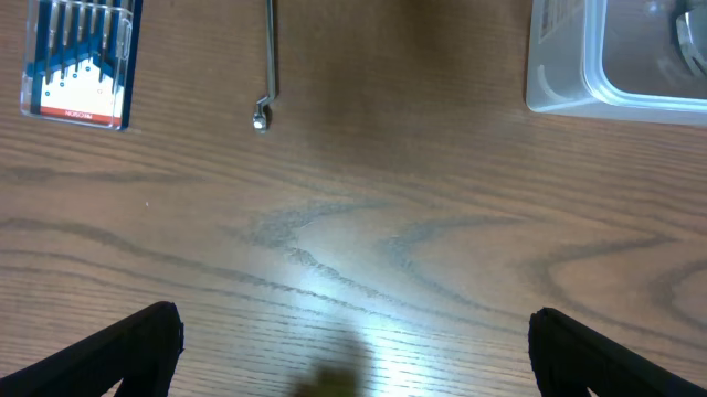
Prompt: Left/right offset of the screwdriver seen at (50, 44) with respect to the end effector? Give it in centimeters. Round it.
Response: The sideways correction needed to align the end effector with the screwdriver seen at (50, 44) is 23 cm to the left.

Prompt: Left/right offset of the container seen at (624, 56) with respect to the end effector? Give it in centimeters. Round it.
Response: The sideways correction needed to align the end effector with the container seen at (624, 56) is 20 cm to the right.

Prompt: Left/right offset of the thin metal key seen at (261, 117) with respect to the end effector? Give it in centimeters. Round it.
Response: The sideways correction needed to align the end effector with the thin metal key seen at (261, 117) is 7 cm to the left.

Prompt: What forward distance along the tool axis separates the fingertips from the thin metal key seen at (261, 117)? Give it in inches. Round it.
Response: The forward distance from the fingertips along the tool axis to the thin metal key seen at (261, 117) is 8 in.

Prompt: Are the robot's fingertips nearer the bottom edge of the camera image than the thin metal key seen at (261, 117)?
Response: Yes.

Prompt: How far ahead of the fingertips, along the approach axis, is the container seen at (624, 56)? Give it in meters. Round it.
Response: The approach-axis offset between the TCP and the container seen at (624, 56) is 0.21 m.

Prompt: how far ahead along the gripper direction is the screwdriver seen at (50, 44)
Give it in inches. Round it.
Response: The screwdriver seen at (50, 44) lies ahead of the gripper tips, along the gripper axis, by 8 in.

